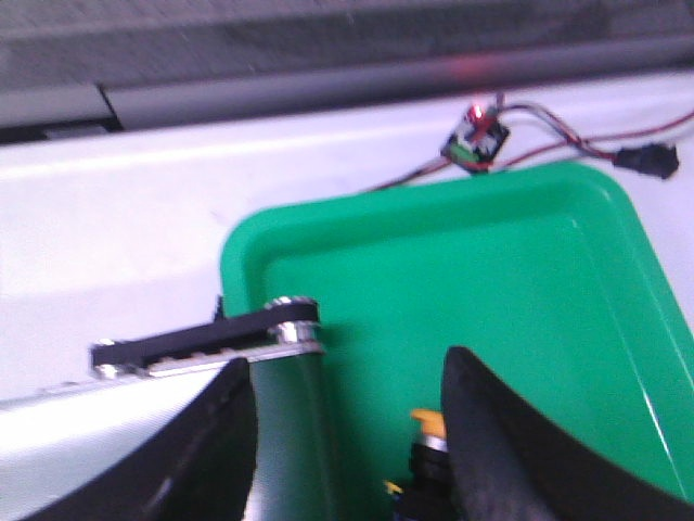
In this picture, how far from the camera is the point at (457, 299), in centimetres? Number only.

33.7

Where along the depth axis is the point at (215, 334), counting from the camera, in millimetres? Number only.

253

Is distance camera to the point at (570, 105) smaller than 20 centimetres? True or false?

False.

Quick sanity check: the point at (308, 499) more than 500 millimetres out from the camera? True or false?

False.

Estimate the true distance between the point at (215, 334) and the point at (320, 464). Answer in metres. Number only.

0.076

